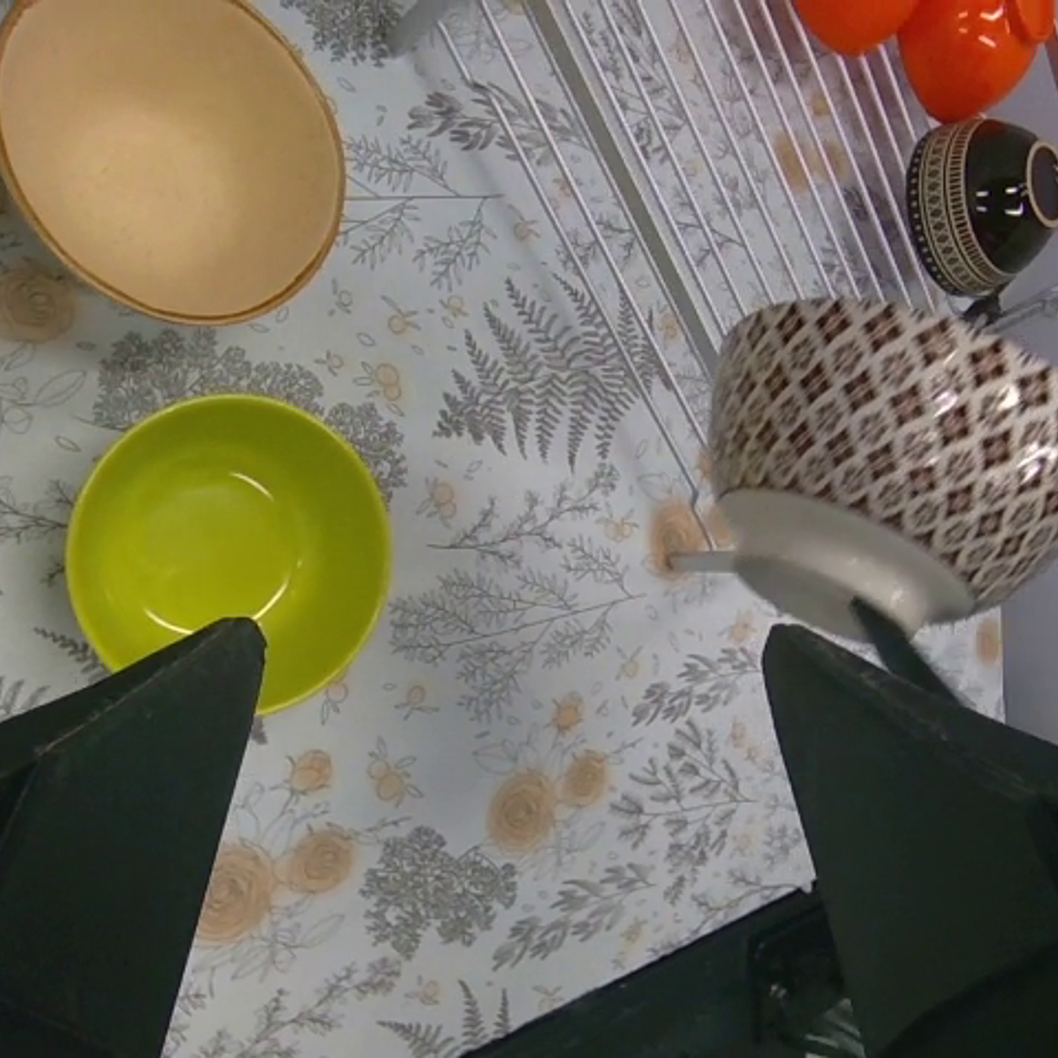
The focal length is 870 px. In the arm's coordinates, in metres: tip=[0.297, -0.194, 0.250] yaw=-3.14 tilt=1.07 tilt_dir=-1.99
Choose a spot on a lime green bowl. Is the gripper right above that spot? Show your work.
Lime green bowl: pixel (230, 508)
Where the gripper would land: (163, 607)
Gap right in the picture: about 0.023 m
Gap up in the picture: about 0.038 m
Picture right, in the arm's axes = (cos(yaw), sin(yaw)) = (cos(-3.14), sin(-3.14)) = (-1.000, -0.002)
Picture up, in the arm's axes = (-sin(yaw), cos(yaw)) = (0.002, -1.000)
Move = gap right * picture right + gap up * picture up = 0.023 * (-1.000, -0.002) + 0.038 * (0.002, -1.000) = (-0.023, -0.038) m
New position = tip + move = (0.297, -0.194) + (-0.023, -0.038) = (0.274, -0.232) m
Length of the move = sqrt((-0.023)^2 + (-0.038)^2) = 0.044 m
Lined up (within 0.02 m)? 0.044 >= 0.02, so no
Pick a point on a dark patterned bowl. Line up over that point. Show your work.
Dark patterned bowl: pixel (911, 463)
Where the gripper would land: (163, 607)
Gap right in the picture: about 0.107 m
Gap up in the picture: about 0.039 m
Picture right, in the arm's axes = (cos(yaw), sin(yaw)) = (cos(-3.14), sin(-3.14)) = (-1.000, -0.002)
Picture up, in the arm's axes = (-sin(yaw), cos(yaw)) = (0.002, -1.000)
Move = gap right * picture right + gap up * picture up = 0.107 * (-1.000, -0.002) + 0.039 * (0.002, -1.000) = (-0.107, -0.039) m
New position = tip + move = (0.297, -0.194) + (-0.107, -0.039) = (0.190, -0.233) m
Length of the move = sqrt((-0.107)^2 + (-0.039)^2) = 0.114 m
Already lined up (within 0.02 m)? 0.114 >= 0.02, so no
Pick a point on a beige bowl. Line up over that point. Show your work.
Beige bowl: pixel (166, 137)
Where the gripper would land: (163, 607)
Gap right in the picture: about -0.008 m
Gap up in the picture: about 0.175 m
Picture right, in the arm's axes = (cos(yaw), sin(yaw)) = (cos(-3.14), sin(-3.14)) = (-1.000, -0.002)
Picture up, in the arm's axes = (-sin(yaw), cos(yaw)) = (0.002, -1.000)
Move = gap right * picture right + gap up * picture up = -0.008 * (-1.000, -0.002) + 0.175 * (0.002, -1.000) = (0.008, -0.175) m
New position = tip + move = (0.297, -0.194) + (0.008, -0.175) = (0.305, -0.369) m
Length of the move = sqrt(0.008^2 + (-0.175)^2) = 0.175 m
Already lined up (within 0.02 m)? 0.175 >= 0.02, so no
